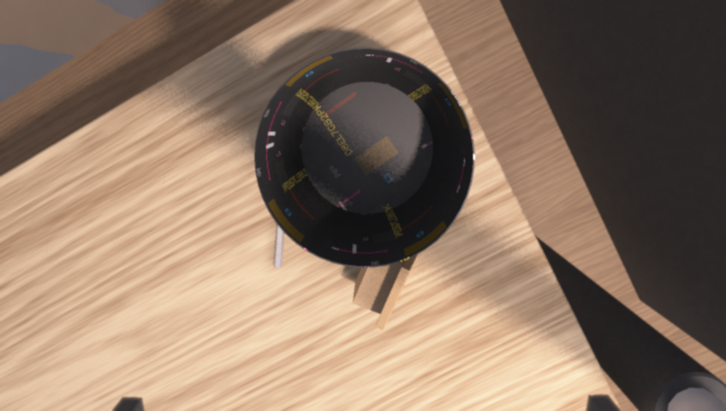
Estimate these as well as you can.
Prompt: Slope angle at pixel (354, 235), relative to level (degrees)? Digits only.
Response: 81

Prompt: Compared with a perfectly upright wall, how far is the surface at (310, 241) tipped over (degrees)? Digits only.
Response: 1

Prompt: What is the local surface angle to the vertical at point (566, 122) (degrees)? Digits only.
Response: 0

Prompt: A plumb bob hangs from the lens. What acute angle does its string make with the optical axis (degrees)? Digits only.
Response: 11

